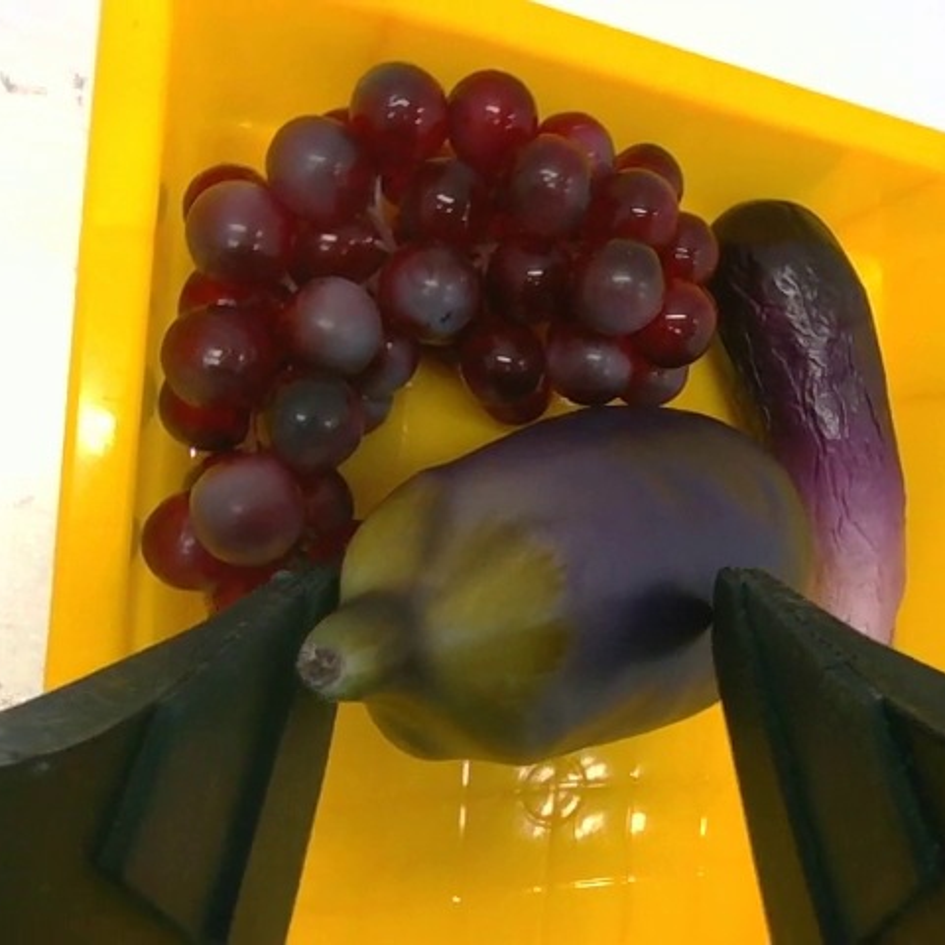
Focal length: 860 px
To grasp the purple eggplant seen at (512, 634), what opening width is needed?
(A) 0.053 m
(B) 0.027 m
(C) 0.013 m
(A)
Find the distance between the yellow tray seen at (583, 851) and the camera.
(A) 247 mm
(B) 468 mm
(A)
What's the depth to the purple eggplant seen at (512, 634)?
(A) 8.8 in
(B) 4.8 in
(B)
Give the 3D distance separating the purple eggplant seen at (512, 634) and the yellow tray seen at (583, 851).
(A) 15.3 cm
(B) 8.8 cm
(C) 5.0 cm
(A)
